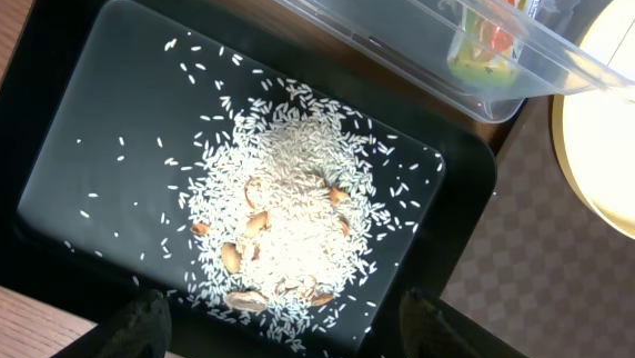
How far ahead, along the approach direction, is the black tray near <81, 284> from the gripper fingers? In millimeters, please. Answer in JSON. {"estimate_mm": 101}
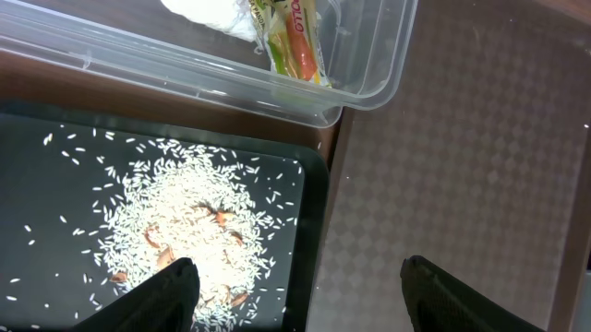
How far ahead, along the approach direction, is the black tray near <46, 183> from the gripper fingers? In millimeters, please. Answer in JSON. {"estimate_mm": 123}
